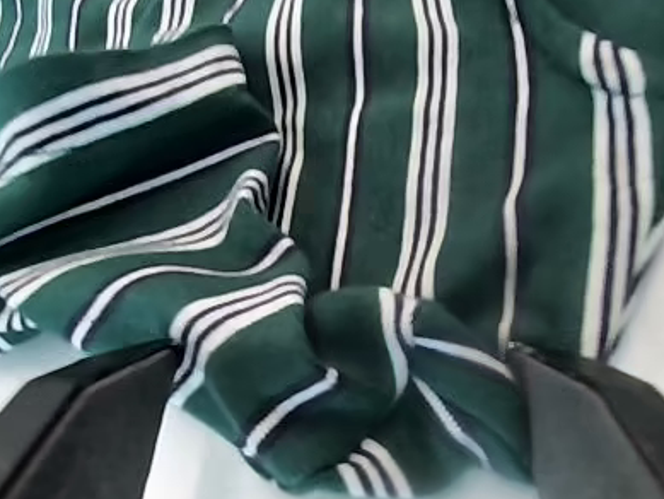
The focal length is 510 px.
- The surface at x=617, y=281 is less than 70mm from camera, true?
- Nope
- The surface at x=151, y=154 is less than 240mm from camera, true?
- Yep
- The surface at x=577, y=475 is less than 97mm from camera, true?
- Yep
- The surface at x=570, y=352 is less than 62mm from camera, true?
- Nope
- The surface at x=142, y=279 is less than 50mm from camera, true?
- Nope
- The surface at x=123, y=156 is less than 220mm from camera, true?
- Yep
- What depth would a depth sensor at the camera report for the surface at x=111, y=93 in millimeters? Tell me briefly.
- Around 113mm.
